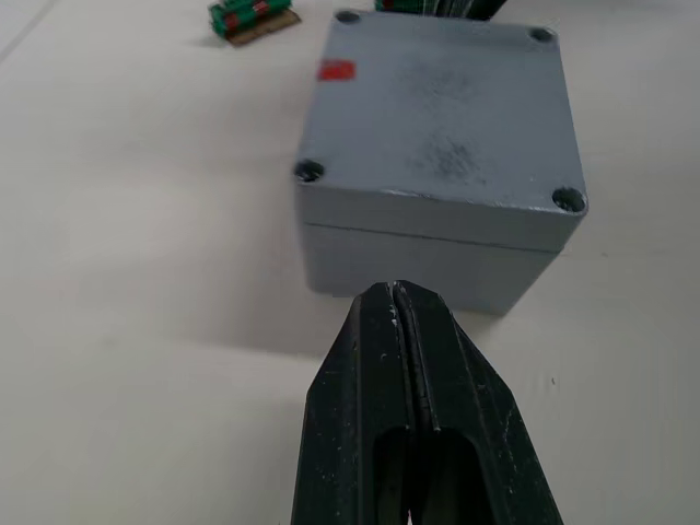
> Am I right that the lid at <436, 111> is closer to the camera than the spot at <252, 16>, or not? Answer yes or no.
yes
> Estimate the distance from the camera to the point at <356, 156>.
0.104 metres
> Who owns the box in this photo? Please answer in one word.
Unknown
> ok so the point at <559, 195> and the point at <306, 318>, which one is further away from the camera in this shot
the point at <306, 318>
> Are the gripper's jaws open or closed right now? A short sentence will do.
The gripper's jaws are closed.
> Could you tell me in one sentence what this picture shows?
A black gripper points toward a grey box with a red mark on its top, on a pale surface with some green and red cylindrical objects near the upper edge.
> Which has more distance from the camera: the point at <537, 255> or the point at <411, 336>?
the point at <537, 255>
